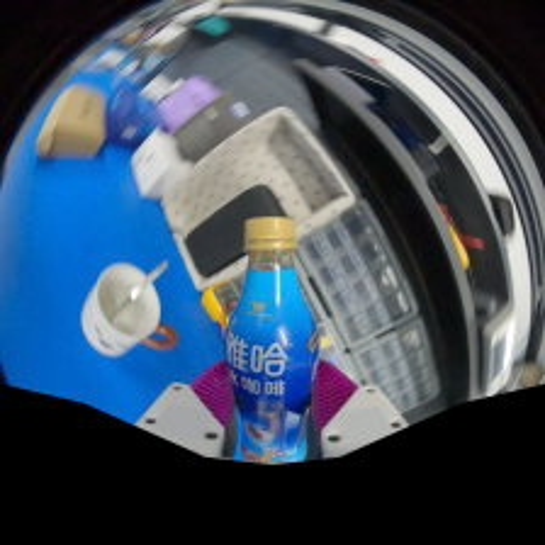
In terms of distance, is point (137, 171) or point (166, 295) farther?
point (137, 171)

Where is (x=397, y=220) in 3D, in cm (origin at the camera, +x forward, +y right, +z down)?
(44.1, 30.0, -12.4)

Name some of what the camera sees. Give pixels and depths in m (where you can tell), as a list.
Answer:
- white box (161, 161): 0.360 m
- yellow cap (271, 239)
- blue drink bottle (266, 354): 0.091 m
- white cup (122, 310): 0.210 m
- white wire basket (288, 166)

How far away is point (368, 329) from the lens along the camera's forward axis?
0.416m

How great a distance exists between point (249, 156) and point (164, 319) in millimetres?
385

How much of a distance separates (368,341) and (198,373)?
1.157 feet

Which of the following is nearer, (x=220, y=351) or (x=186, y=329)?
(x=186, y=329)

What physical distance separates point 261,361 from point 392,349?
43.5 cm

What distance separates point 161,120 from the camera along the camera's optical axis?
375 mm

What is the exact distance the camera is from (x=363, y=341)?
42.2 cm

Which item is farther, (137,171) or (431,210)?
(137,171)

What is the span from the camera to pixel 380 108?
0.352 metres

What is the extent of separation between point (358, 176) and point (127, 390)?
2.224ft

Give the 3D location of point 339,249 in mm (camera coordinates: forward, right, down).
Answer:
(420, 134, -45)

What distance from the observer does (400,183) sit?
29.1 centimetres

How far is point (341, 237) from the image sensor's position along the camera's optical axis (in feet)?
1.361

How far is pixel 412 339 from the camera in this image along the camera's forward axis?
1.257ft

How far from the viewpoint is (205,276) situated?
1.383ft
